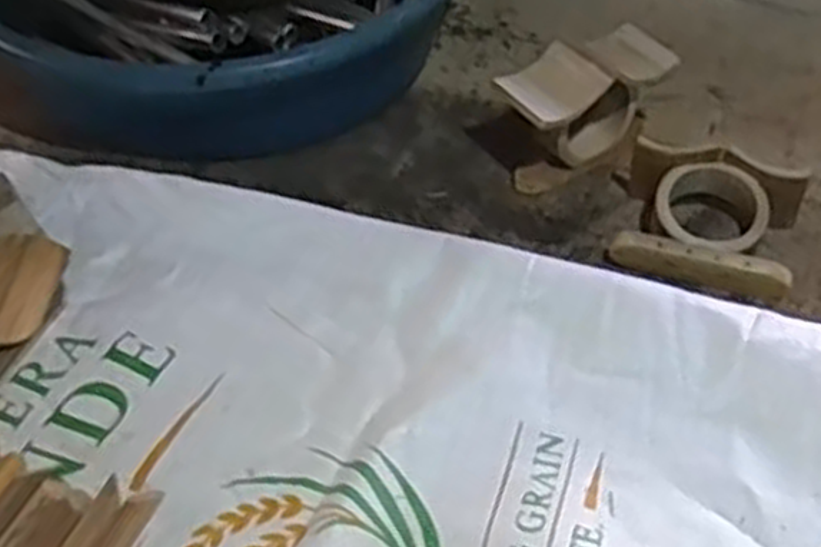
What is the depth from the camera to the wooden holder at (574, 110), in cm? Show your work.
Edge pixels: (515, 188), (678, 57)
True span parallel to the image plane ≈ 13.2 cm
Span in pixels = √((678 − 515)² + (188 − 57)²) = 209 px
Focal length ≈ 1060 px
Distance = focal length × true span ÷ span in pixels = 1060 × 13.2 ÷ 209 = 66.9 cm
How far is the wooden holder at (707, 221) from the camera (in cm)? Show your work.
Edge pixels: (607, 246), (790, 294)
True span parallel to the image plane ≈ 11.2 cm
Span in pixels = √((790 − 607)² + (294 − 246)²) = 189 px
Distance = focal length × true span ÷ span in pixels = 1060 × 11.2 ÷ 189 = 62.8 cm
